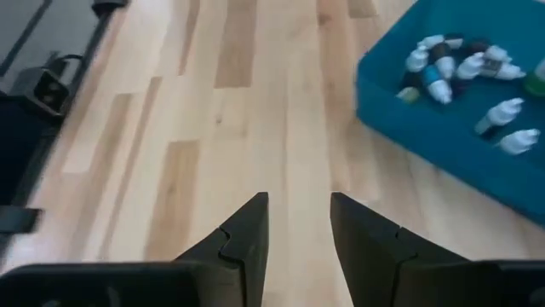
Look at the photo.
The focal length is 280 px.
Input: If the image were rotated a full 360 degrees, which side would the white cap at x=502, y=113 be on, right or left?
Output: Right
Input: If the white cap at x=502, y=113 were slid straight up to the top edge of the photo, would it still be in the left half?
Output: No
Input: Should the camera swing left or right to carry the tiny bottle at x=496, y=69 away from the centre of the view?
Output: Left
